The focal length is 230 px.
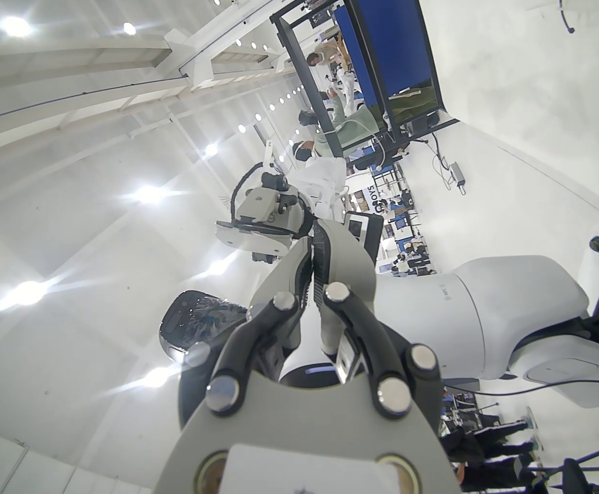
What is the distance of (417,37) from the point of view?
1.300 m

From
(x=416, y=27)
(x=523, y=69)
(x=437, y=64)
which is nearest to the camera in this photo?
(x=523, y=69)

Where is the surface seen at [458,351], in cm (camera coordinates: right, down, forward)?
(29.5, 19.2, 41.5)

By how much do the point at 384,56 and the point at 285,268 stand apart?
6.294ft

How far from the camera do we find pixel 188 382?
0.231 ft

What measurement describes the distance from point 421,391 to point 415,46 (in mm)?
1963

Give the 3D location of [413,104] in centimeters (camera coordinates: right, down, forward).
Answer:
(90.8, -112.6, 172.5)

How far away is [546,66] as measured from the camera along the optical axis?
0.226 metres

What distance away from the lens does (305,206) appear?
0.316 m

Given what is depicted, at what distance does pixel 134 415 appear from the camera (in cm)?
343.5

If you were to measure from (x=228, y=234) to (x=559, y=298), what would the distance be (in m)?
0.554

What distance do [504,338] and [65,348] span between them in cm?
452.5

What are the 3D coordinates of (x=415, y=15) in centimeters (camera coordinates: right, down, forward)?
(70.1, -139.8, 123.7)

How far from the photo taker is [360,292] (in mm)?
99

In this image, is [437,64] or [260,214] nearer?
[260,214]

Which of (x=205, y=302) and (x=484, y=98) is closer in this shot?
(x=484, y=98)

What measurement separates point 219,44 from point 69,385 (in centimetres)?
639.2

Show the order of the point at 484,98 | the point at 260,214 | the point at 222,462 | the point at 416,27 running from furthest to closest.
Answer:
1. the point at 416,27
2. the point at 484,98
3. the point at 260,214
4. the point at 222,462

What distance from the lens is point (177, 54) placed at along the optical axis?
14.382 feet

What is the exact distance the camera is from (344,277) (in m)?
0.099

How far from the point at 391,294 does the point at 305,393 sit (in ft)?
1.552

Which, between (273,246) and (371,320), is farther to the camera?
(273,246)

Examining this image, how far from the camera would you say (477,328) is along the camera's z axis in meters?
0.407
